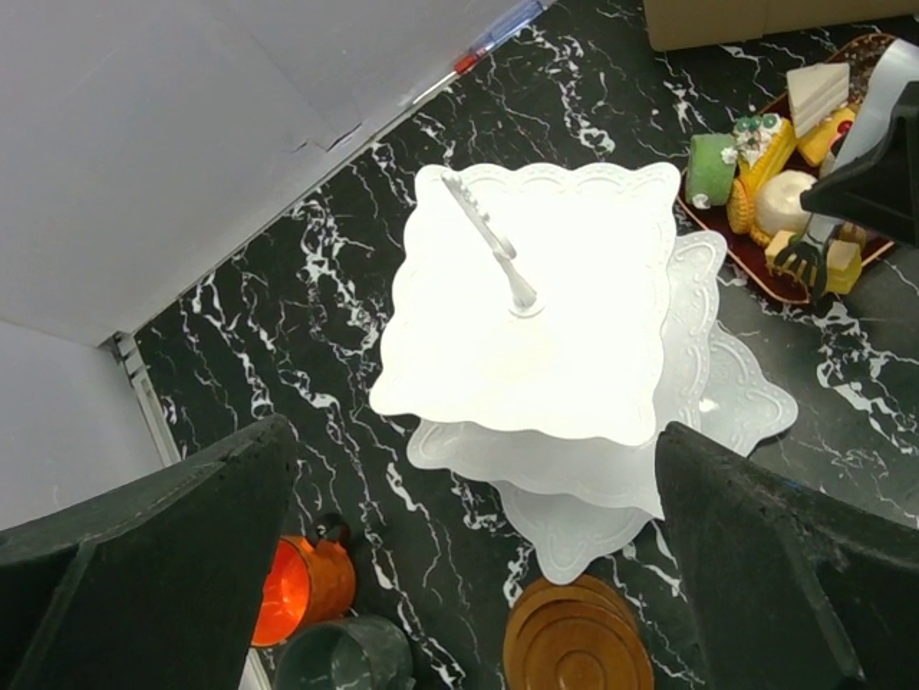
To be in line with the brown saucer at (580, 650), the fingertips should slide 7.8 cm right.
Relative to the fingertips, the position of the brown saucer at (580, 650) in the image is lower.
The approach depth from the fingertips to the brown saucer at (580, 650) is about 4.6 cm.
